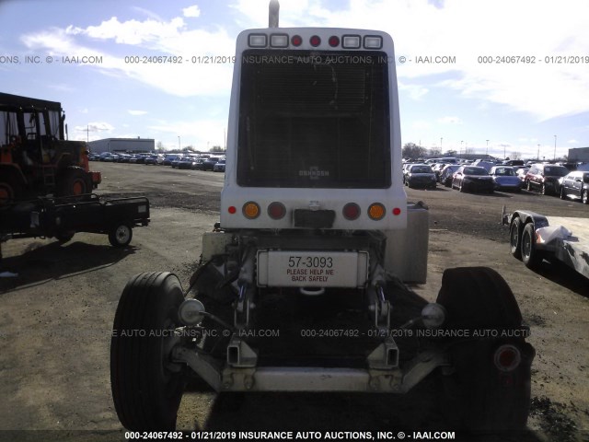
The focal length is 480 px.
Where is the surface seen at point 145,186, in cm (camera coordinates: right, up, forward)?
(-856, 199, 2788)

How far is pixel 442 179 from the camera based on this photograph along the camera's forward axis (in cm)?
3666

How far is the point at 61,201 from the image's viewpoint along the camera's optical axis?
33.1ft

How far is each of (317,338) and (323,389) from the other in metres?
2.22

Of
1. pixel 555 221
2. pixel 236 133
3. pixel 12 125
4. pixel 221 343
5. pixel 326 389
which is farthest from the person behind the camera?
pixel 12 125

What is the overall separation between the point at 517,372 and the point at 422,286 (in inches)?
173

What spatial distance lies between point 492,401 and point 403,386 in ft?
2.05

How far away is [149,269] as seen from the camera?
857cm

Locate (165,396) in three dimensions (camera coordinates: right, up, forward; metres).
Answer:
(-0.91, -1.23, 3.39)

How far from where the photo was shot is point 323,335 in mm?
5543

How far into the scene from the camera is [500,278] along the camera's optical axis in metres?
3.70

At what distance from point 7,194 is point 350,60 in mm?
11375

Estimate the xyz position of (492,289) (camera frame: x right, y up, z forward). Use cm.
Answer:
(146, -50, 356)

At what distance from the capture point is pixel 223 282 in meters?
4.43

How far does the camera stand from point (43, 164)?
509 inches

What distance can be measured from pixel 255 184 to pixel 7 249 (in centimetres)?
865

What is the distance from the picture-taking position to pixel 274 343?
5184 millimetres

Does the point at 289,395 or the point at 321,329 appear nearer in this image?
the point at 289,395

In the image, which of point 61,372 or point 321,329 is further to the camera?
point 321,329

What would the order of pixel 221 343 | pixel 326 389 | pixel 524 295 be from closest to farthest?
pixel 326 389, pixel 221 343, pixel 524 295

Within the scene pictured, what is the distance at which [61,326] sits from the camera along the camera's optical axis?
5.82 meters

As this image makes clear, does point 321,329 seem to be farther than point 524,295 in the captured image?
No

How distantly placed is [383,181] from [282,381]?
1765 mm
